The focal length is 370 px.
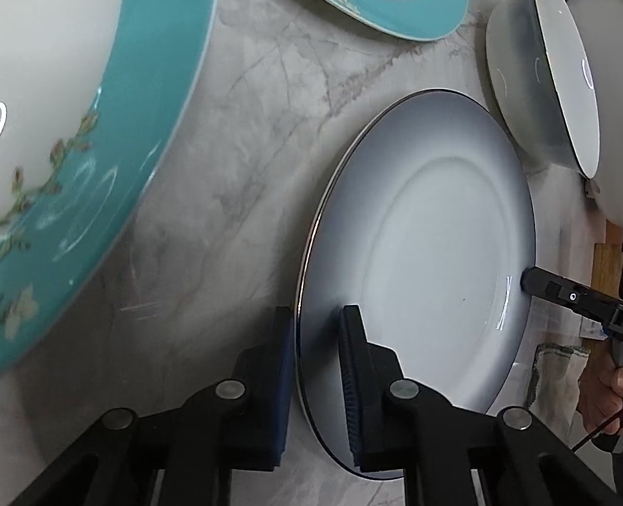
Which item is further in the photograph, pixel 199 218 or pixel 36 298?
pixel 199 218

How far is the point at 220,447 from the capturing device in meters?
0.065

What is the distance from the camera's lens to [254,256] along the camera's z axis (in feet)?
0.450

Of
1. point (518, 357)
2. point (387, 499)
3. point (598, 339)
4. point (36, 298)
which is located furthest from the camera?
point (598, 339)

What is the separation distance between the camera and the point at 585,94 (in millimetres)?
260

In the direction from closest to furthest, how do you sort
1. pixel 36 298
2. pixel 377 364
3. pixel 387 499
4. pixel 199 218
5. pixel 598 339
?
pixel 36 298 < pixel 377 364 < pixel 199 218 < pixel 387 499 < pixel 598 339

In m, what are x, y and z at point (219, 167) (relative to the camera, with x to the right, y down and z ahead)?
(-0.033, -0.030, 0.126)

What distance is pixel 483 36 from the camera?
9.26 inches

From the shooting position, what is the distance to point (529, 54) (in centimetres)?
18.0

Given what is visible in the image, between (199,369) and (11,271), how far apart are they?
0.076 meters

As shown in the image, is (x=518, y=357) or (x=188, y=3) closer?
(x=188, y=3)

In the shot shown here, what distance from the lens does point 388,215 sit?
157mm

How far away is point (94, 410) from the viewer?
4.09 inches

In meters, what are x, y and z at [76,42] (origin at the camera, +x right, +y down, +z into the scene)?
(-0.077, -0.067, 0.088)

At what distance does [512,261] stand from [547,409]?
28.6 centimetres

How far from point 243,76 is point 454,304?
0.161 meters

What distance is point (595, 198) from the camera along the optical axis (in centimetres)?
41.4

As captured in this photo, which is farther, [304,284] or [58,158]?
[304,284]

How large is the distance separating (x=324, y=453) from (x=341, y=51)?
195 millimetres

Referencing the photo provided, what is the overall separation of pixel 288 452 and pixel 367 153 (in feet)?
0.450

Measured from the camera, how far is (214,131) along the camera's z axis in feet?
0.404

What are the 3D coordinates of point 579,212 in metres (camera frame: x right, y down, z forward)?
(0.374, -0.049, 0.415)

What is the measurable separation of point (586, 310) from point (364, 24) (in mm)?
237
